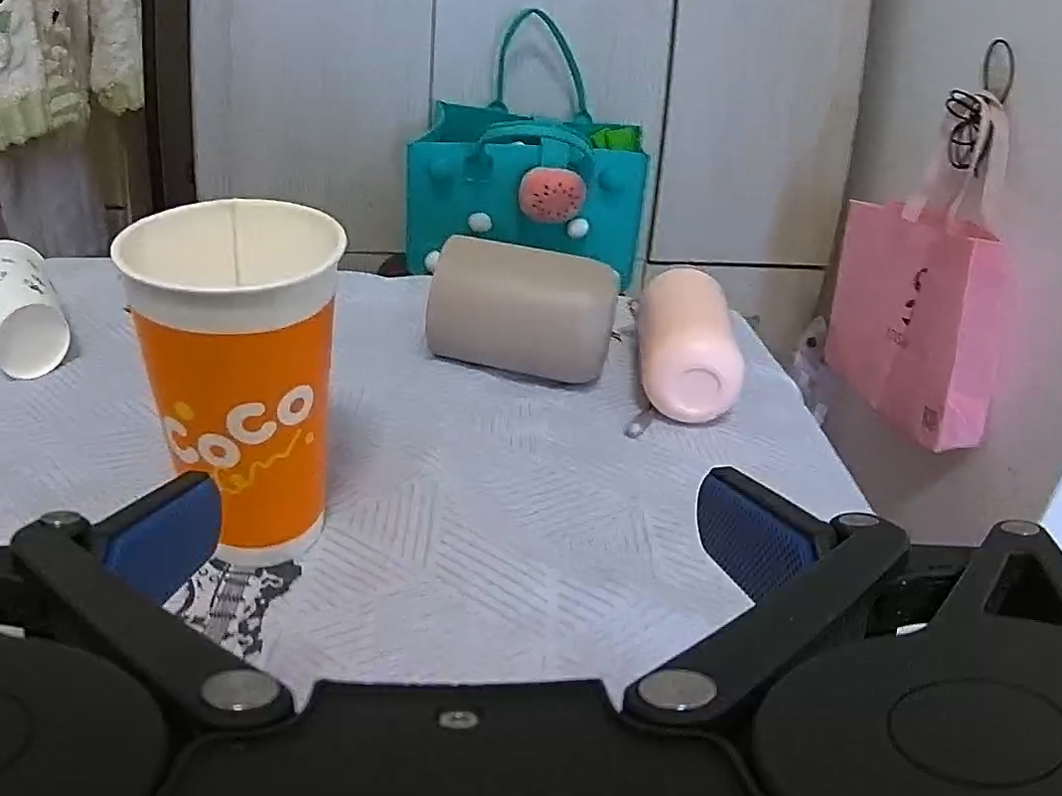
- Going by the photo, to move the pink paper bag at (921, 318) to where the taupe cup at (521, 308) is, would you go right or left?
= left
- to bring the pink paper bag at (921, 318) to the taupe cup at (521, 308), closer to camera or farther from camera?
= closer
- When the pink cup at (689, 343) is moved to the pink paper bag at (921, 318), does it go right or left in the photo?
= right
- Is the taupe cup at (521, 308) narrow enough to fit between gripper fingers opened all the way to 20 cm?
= yes
